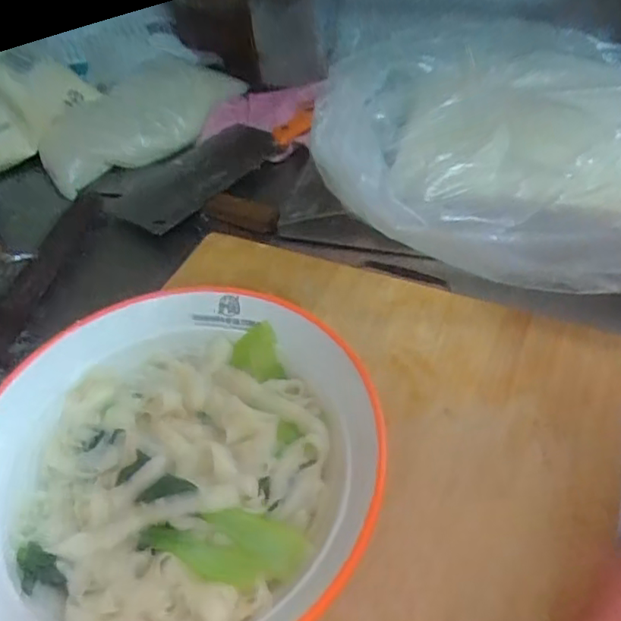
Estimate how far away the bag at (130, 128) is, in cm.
66.6
